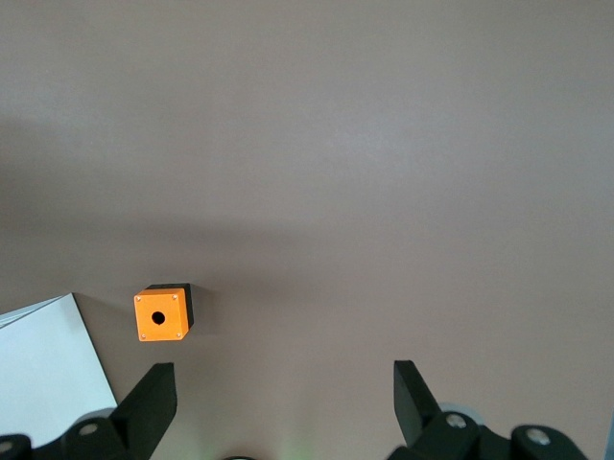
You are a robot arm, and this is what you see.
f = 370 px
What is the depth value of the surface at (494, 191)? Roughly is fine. Somewhere near 24 inches.
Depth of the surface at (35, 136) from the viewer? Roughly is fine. It's 24 inches away.
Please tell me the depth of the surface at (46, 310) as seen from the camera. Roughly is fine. It's about 23 inches away.
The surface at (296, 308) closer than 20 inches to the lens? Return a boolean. false
